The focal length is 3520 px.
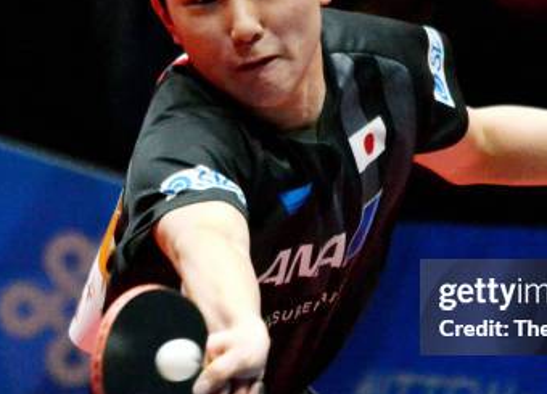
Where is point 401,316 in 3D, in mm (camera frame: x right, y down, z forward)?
(340, 317, 9356)

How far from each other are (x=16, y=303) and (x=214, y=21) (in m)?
3.04

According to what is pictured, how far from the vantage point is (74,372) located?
8956 mm

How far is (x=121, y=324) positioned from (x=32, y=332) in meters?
4.57

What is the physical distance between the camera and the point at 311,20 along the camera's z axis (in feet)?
20.1

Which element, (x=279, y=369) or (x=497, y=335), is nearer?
(x=279, y=369)

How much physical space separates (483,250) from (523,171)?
2251 millimetres

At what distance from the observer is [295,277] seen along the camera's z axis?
6.28 metres

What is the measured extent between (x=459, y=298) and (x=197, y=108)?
11.8ft

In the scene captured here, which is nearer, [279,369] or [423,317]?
[279,369]

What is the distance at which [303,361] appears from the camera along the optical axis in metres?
6.66

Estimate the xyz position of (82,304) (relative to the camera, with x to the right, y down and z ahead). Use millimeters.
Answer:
(-366, 207, 6769)

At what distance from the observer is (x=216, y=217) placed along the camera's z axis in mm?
5197

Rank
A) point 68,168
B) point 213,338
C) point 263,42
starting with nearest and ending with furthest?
point 213,338 < point 263,42 < point 68,168

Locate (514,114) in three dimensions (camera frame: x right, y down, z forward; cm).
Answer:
(49, -17, 718)

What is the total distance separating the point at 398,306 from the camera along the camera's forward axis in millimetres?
9348

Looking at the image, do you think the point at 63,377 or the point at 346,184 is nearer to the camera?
the point at 346,184

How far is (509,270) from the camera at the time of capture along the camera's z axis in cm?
948

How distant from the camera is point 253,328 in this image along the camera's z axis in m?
4.66

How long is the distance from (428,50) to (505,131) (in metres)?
0.35

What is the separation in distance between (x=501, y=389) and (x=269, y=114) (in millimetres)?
3461

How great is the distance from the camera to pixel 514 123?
7.14 metres

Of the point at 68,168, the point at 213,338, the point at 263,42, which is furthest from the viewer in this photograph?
the point at 68,168
